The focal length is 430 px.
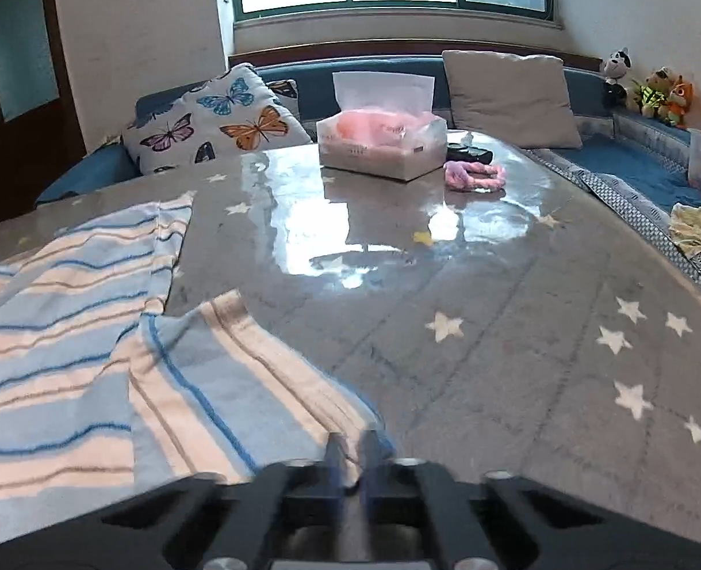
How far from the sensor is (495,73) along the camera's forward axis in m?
1.659

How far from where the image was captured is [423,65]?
1725 millimetres

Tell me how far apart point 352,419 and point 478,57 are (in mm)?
1912

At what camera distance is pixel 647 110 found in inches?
63.28

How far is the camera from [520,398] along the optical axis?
7.41 inches

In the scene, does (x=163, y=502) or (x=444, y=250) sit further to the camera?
(x=444, y=250)

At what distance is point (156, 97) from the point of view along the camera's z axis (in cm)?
168.6

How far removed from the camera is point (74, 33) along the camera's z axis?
4.886ft

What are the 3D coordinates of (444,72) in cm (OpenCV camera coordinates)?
(41.5, -97.2, 174.1)

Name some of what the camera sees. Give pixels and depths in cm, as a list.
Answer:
- tissue box [382, 141]: 42.3 cm
- shirt [17, 357]: 23.8 cm
- dark remote [468, 155]: 45.7 cm

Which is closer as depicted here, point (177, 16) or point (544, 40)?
point (177, 16)

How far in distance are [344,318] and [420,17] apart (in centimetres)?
258.5

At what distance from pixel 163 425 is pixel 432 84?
39.8 cm

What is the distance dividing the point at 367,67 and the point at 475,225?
165.0 cm

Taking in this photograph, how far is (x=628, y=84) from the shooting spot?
5.755ft

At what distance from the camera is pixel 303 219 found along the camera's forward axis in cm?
36.8

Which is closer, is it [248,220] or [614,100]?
[248,220]

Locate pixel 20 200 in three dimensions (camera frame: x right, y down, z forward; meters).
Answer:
(-1.936, -0.580, 1.961)
